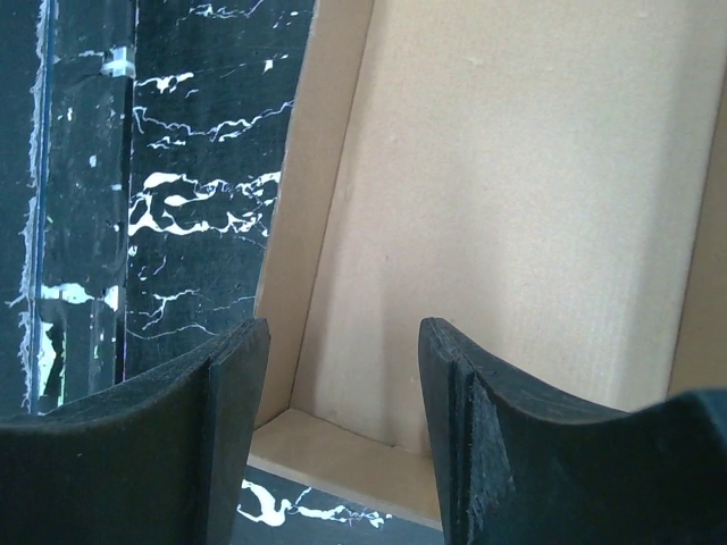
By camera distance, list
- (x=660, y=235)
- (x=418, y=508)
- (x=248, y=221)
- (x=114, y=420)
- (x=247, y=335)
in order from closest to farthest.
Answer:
(x=114, y=420)
(x=247, y=335)
(x=418, y=508)
(x=660, y=235)
(x=248, y=221)

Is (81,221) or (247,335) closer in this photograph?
(247,335)

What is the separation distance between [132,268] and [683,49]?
0.323 metres

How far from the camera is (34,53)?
0.315 m

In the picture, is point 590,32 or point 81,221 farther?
point 81,221

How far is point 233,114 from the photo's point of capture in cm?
27.1

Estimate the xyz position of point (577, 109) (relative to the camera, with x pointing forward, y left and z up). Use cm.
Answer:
(22.0, -10.6, 8.3)

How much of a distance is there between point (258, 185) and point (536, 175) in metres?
0.154

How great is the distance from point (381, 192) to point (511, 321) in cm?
9.5

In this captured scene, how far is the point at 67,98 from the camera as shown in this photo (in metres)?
0.306

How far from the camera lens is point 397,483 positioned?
0.616 ft

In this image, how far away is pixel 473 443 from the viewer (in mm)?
88

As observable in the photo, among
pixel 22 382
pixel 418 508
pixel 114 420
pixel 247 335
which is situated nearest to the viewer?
pixel 114 420

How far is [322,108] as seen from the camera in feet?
0.711

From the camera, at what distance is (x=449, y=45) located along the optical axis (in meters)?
0.239

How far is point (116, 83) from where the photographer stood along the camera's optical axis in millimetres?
298

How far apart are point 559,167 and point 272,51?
0.179 meters

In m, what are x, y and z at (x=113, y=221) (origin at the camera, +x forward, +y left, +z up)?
(0.289, 0.164, 0.036)

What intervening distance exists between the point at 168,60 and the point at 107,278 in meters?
0.147

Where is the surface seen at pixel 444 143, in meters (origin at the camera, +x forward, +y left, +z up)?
(0.235, -0.042, 0.070)

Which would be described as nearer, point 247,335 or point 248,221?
point 247,335

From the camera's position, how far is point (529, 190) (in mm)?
222

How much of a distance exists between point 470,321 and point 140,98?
25.2cm
